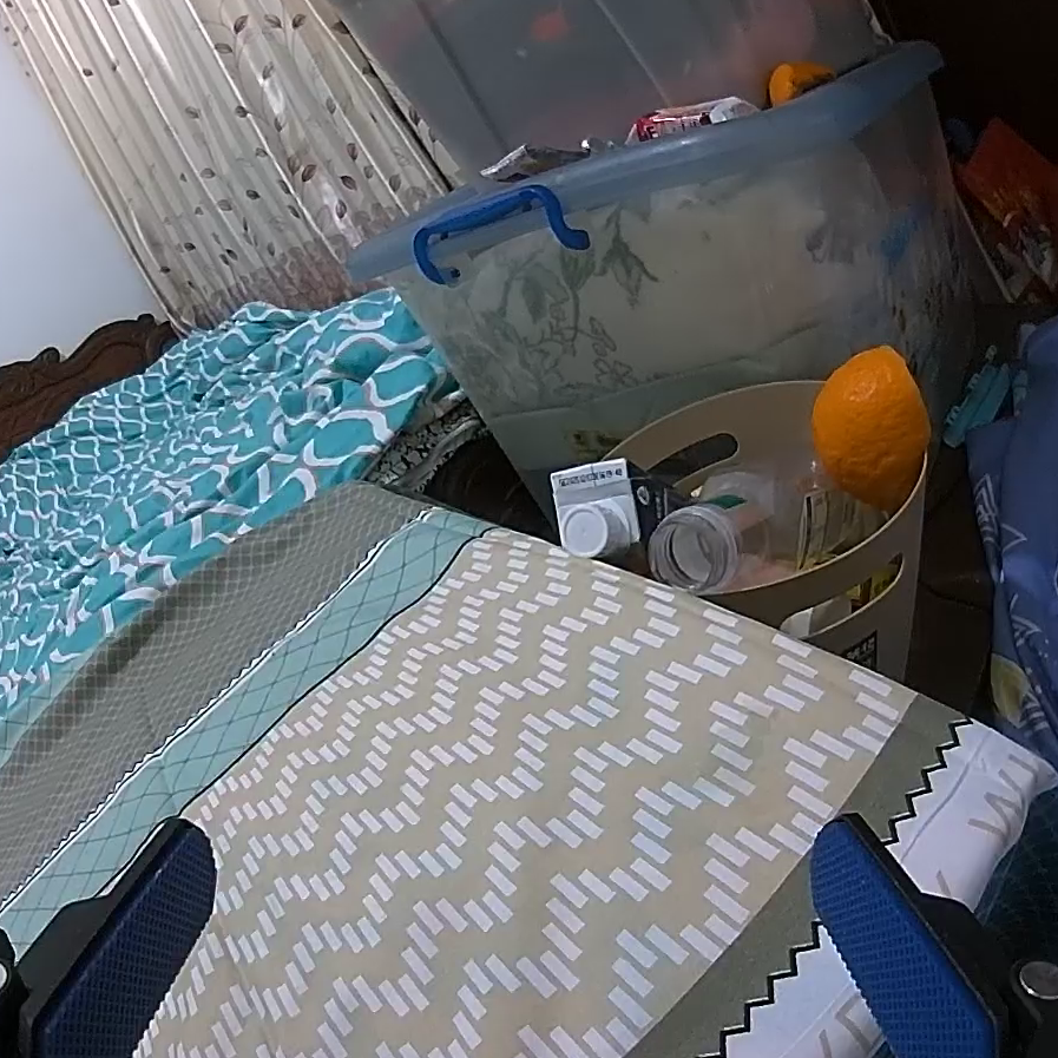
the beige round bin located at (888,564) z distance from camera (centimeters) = 33
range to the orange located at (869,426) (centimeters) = 33
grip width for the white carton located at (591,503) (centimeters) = 5
